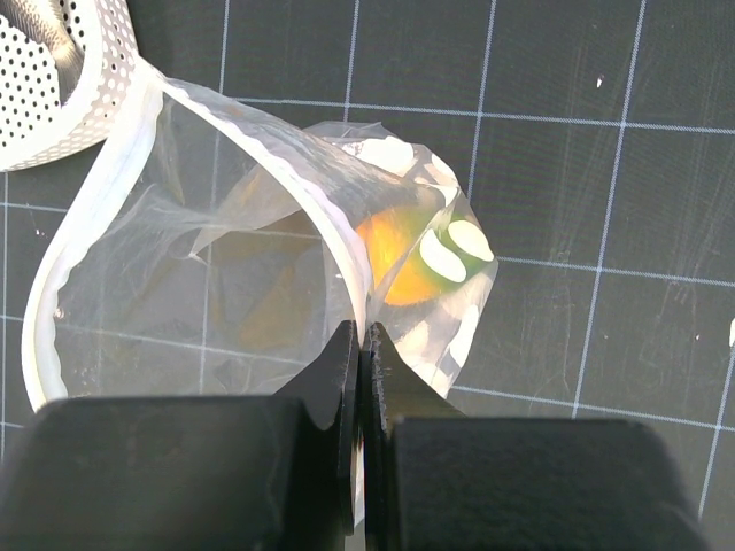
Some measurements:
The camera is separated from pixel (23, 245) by 418 mm.
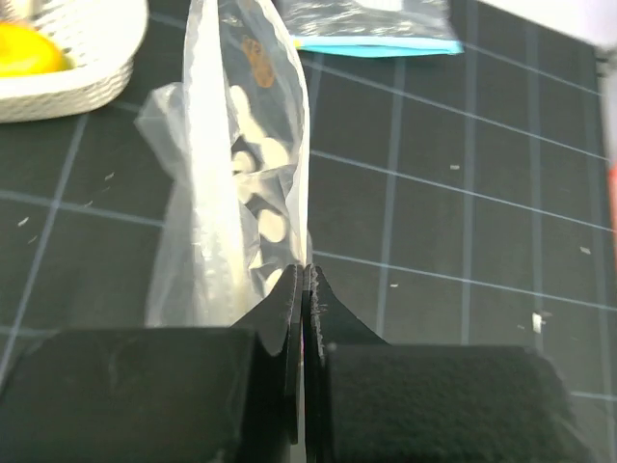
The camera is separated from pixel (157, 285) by 337 mm.
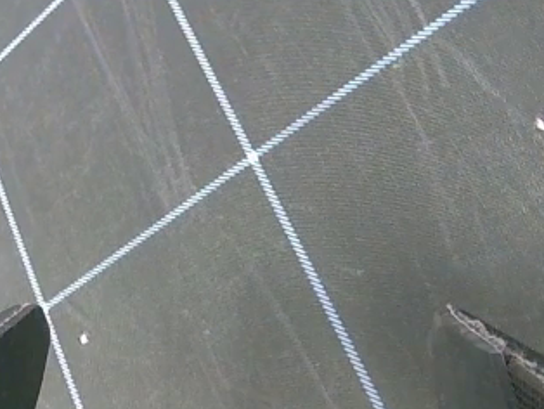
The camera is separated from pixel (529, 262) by 183 mm.
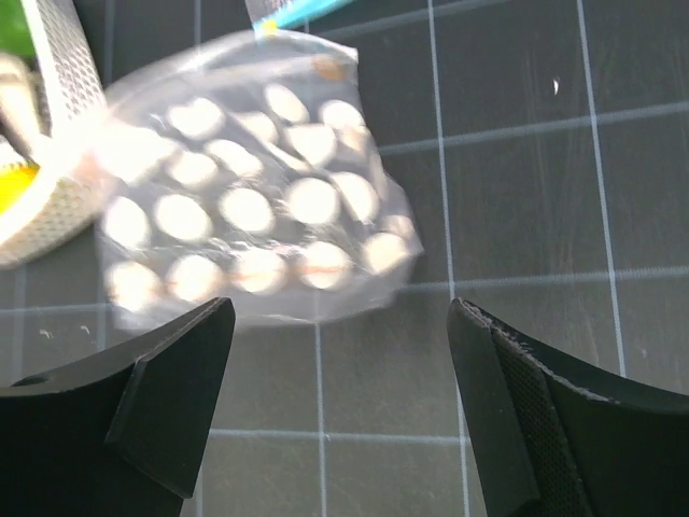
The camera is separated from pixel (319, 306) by 324 mm.
